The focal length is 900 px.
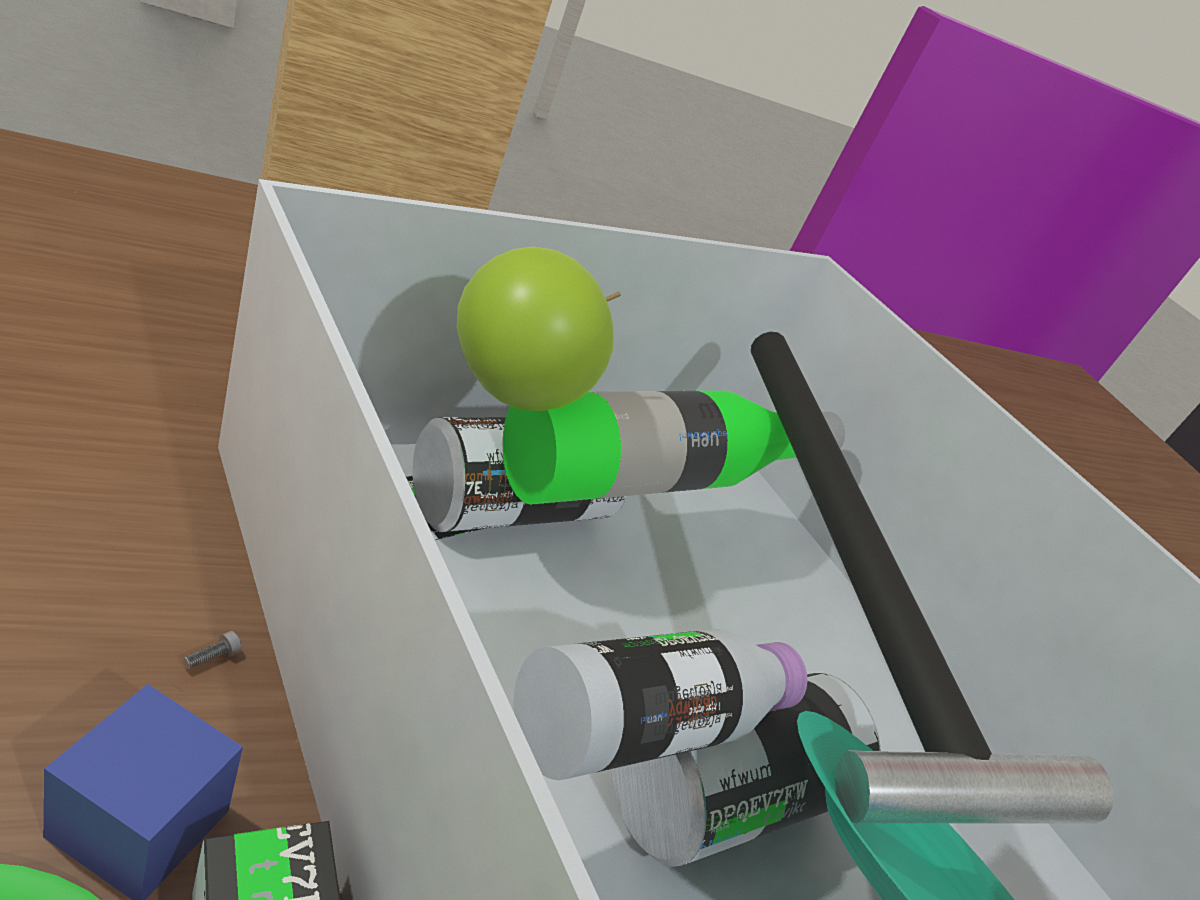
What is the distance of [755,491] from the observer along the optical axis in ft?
2.27

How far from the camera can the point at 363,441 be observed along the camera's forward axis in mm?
323

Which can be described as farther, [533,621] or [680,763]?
[533,621]

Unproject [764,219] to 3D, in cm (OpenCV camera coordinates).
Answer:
(60.5, -84.7, 331.6)

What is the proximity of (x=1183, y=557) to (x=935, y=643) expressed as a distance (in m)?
0.63

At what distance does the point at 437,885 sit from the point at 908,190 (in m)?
1.28

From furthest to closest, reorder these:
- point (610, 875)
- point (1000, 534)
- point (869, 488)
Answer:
point (869, 488) > point (1000, 534) > point (610, 875)

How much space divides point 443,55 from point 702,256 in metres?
1.16

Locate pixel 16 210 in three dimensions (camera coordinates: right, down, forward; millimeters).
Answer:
(-413, -170, 639)

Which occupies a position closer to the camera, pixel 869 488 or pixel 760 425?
pixel 760 425

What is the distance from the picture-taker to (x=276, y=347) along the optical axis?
1.366 ft

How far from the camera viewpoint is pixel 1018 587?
0.54 metres

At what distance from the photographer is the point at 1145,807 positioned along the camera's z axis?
482mm

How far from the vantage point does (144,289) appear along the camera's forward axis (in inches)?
24.43

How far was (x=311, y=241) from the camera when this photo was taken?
0.46 meters

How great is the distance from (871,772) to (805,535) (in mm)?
335

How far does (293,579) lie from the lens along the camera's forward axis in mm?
404

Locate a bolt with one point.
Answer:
(224, 646)
